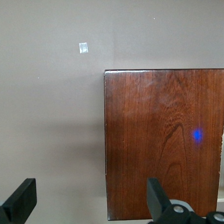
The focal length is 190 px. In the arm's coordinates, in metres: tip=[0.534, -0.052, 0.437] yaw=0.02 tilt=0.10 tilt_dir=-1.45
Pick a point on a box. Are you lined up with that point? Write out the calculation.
Box: at (165, 138)
Where the gripper would land: (98, 104)
Gap right in the picture ≈ 0.144 m
Gap up in the picture ≈ -0.045 m
Picture right, in the arm's axes = (cos(yaw), sin(yaw)) = (cos(0.02), sin(0.02)) = (1.000, 0.020)
Picture up, in the arm's axes = (-sin(yaw), cos(yaw)) = (-0.020, 1.000)
Move = gap right × picture right + gap up × picture up = 0.144 × (1.000, 0.020) + (-0.045) × (-0.020, 1.000) = (0.145, -0.042) m
Goal = tip + move = (0.534, -0.052) + (0.145, -0.042) = (0.679, -0.094) m
Distance to move = √(0.145² + (-0.042)²) = 0.151 m
Lined up (within 0.02 m)? 0.151 ≥ 0.02, so no
